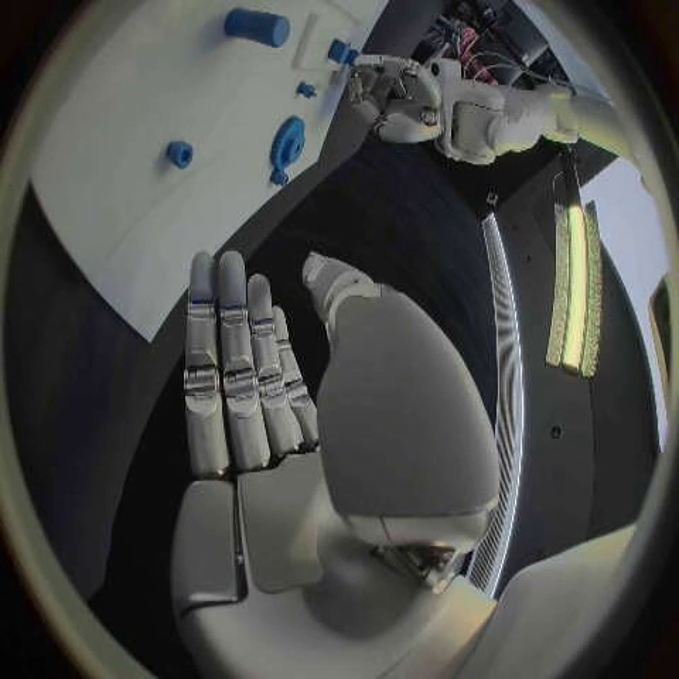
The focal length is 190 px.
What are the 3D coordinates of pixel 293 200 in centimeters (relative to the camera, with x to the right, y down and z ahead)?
(-9.0, -24.6, 37.0)

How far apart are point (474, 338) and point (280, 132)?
4.466 ft

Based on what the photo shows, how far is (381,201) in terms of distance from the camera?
1097mm

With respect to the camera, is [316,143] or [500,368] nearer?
[316,143]

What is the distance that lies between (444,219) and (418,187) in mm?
325

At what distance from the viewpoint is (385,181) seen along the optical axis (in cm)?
119.8

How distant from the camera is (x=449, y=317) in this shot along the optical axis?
1028 millimetres

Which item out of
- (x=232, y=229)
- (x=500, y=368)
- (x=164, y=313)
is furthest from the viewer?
(x=500, y=368)

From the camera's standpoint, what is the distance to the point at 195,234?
15.0cm

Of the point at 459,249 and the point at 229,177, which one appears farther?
the point at 459,249

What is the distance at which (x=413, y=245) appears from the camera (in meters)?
1.085

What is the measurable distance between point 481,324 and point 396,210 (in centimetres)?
89.7

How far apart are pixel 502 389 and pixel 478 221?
5.699 ft

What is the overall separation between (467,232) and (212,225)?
6.888 ft

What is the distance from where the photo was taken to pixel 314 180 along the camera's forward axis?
41.0 centimetres

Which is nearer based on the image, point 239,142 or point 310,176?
point 239,142

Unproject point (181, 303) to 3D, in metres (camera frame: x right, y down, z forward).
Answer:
(-0.192, -0.037, 0.193)

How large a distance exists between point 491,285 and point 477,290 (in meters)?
0.385

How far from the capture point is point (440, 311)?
101.0cm

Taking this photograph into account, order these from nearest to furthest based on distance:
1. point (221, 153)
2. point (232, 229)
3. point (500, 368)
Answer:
point (221, 153) < point (232, 229) < point (500, 368)

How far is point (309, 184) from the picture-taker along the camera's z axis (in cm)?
39.5

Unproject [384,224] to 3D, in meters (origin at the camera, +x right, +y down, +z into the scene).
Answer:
(0.292, -0.554, 1.038)

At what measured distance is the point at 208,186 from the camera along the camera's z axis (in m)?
0.129
